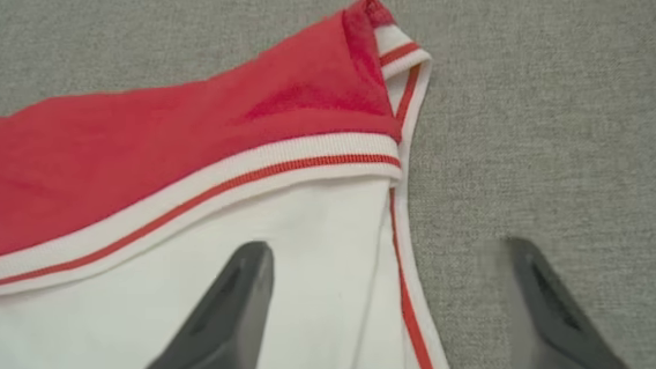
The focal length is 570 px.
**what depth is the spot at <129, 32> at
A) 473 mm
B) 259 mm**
B

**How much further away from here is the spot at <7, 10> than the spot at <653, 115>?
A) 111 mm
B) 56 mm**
A

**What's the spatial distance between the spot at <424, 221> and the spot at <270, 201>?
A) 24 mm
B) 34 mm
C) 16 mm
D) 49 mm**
D

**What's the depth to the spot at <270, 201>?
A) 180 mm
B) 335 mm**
A

